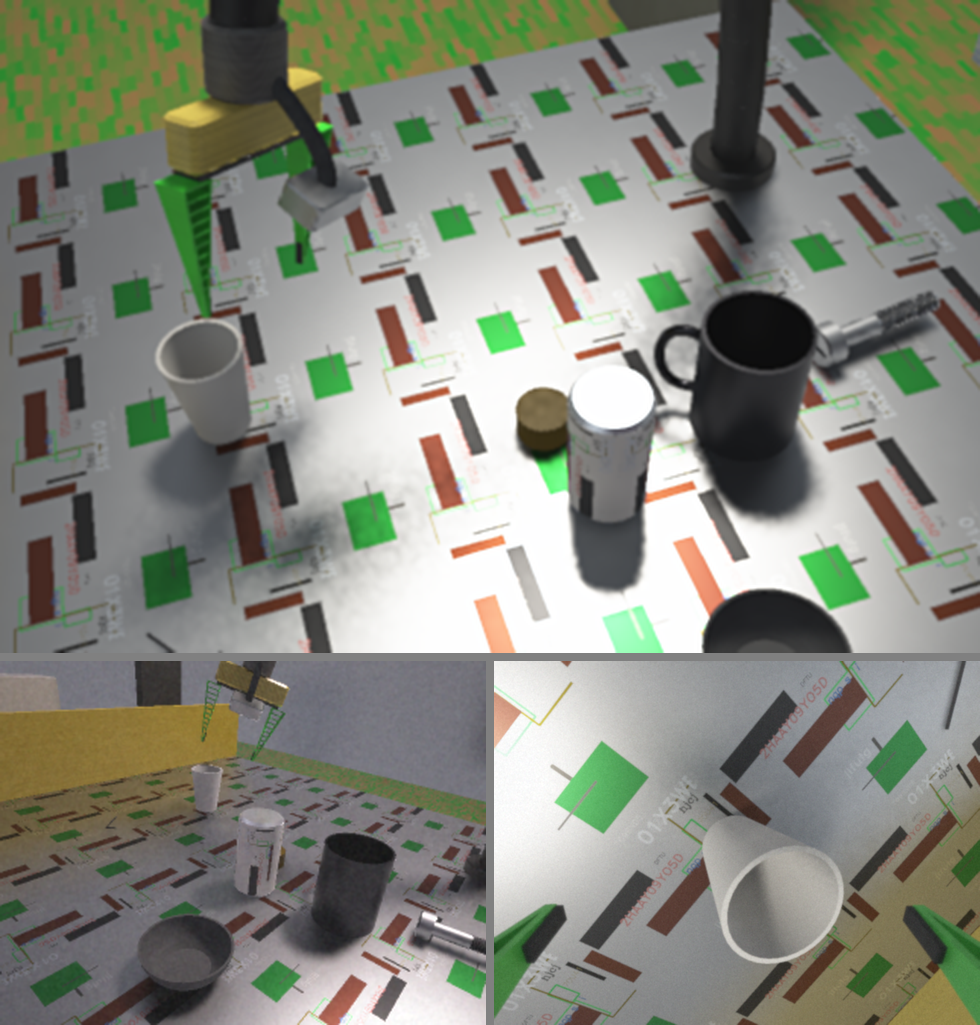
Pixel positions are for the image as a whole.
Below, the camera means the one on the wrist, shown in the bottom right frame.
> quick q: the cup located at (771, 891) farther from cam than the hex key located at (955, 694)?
no
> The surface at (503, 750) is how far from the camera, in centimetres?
19.4cm
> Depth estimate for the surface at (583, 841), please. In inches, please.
8.8in
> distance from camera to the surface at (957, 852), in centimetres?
33.8cm
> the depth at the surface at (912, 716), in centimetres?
26.9cm
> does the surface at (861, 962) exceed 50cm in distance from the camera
no
